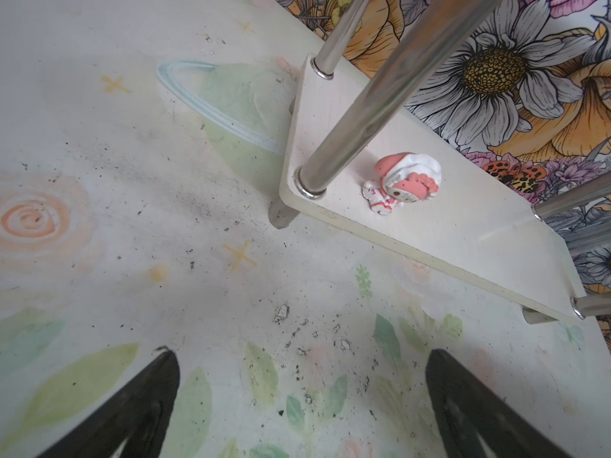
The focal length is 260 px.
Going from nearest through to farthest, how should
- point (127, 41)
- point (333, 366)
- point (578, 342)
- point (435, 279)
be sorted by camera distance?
point (333, 366) → point (127, 41) → point (435, 279) → point (578, 342)

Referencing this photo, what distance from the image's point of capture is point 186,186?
228 millimetres

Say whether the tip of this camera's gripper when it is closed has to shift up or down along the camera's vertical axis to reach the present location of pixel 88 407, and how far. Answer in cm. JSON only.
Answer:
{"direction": "down", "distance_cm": 4.7}

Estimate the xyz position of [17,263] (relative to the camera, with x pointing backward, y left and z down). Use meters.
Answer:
(-0.157, 0.175, 0.020)

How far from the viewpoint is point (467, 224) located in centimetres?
32.0

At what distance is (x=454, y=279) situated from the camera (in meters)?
0.38

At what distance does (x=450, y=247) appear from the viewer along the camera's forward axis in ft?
0.92

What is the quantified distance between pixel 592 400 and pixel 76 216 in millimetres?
735

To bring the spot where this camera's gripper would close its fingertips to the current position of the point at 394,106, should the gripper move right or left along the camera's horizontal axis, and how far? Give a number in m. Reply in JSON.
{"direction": "right", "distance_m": 0.050}

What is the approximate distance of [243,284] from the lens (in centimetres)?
22.1

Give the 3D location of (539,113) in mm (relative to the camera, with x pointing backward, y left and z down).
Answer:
(-513, -474, -219)

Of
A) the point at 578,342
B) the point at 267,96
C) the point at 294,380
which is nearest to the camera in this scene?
the point at 294,380

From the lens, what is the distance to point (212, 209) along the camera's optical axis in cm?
23.2

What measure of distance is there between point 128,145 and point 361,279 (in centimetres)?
25.4

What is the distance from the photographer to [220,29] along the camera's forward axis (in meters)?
0.33

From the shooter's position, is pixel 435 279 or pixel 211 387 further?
pixel 435 279

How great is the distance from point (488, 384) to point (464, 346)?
1.99 inches

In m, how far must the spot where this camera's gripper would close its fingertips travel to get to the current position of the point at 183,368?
0.12

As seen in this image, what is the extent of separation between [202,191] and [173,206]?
0.094 ft

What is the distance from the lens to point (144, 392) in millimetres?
76

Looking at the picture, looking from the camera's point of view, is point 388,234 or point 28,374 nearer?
point 28,374

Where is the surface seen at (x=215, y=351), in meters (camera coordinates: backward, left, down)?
(-0.192, 0.066, 0.084)

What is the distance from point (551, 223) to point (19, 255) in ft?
3.40

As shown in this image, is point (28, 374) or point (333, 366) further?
point (333, 366)

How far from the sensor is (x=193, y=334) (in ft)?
0.62

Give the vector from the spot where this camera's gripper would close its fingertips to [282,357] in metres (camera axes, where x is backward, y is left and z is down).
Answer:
(-0.118, 0.018, 0.051)

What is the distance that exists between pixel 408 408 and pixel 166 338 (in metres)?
0.23
